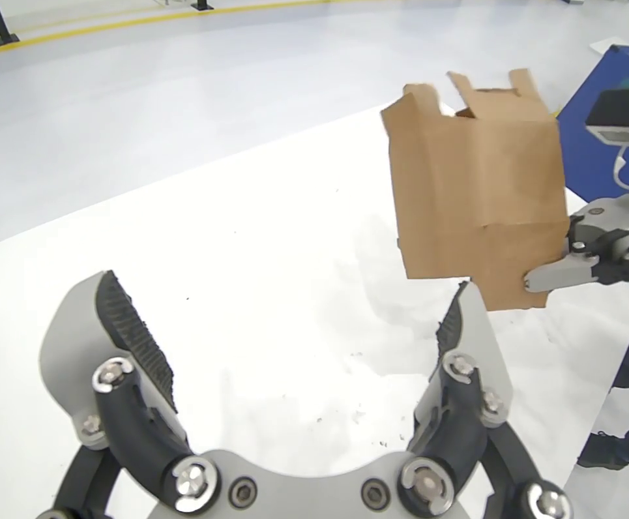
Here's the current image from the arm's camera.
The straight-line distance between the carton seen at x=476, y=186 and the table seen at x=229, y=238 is 28 centimeters.
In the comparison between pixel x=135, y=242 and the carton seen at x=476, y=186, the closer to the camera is the carton seen at x=476, y=186.
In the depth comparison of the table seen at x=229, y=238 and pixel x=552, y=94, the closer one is the table seen at x=229, y=238.
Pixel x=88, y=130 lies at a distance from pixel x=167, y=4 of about 165 centimeters.
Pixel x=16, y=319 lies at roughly 29 centimeters from the camera.
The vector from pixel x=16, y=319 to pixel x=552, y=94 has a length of 368 centimeters.
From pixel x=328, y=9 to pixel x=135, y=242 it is 345 centimeters.
